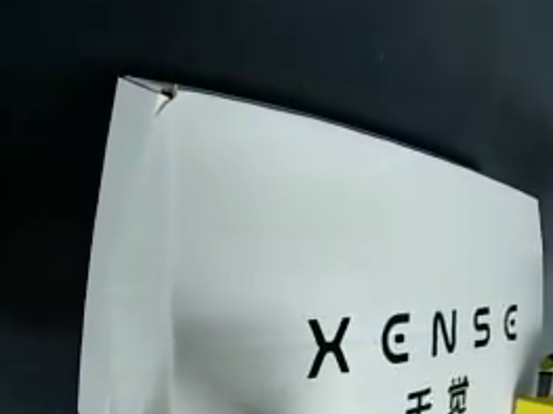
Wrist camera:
The camera sees the surface at <318, 148> at a depth of 126 mm.
Given the surface at <211, 389> and the surface at <478, 47>, the farther one from the lens is the surface at <478, 47>.
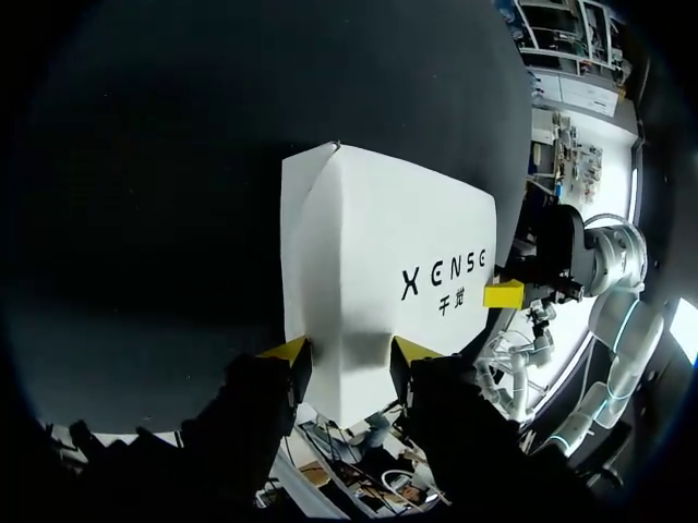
The camera sees the surface at <421, 147> at a depth of 174 mm.
Given the surface at <388, 167> and the surface at <529, 174>, the farther one from the lens is the surface at <529, 174>.
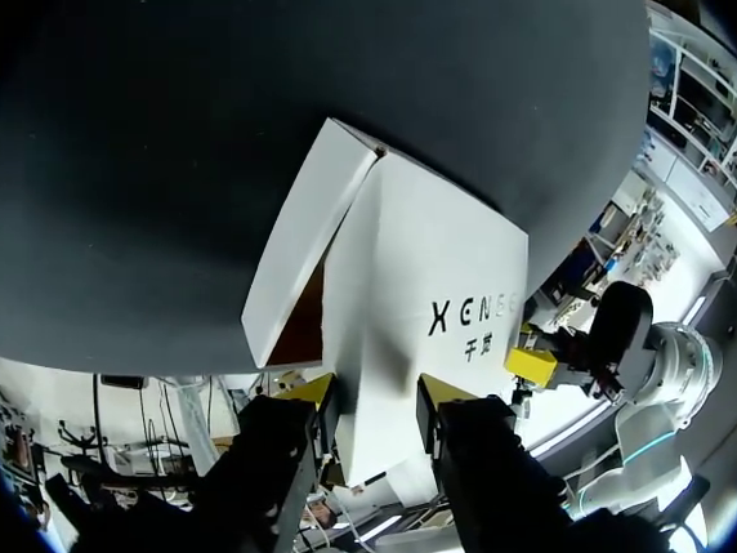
The camera sees the surface at <476, 70> at a depth of 113 mm.
Given the surface at <479, 291> and the surface at <433, 291>, the farther one from the lens is the surface at <479, 291>.
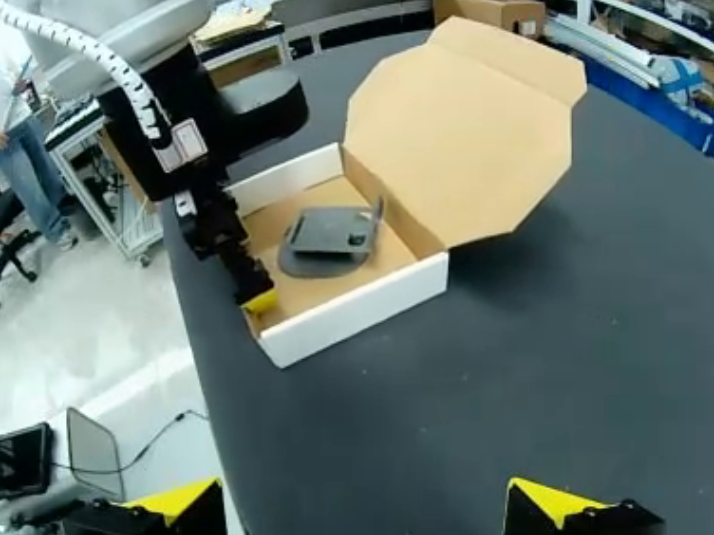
The camera sees the surface at <107, 319> at a depth of 1449 mm.
Given the surface at <27, 291> and the surface at <316, 63>, the farther one from the lens is the surface at <27, 291>.
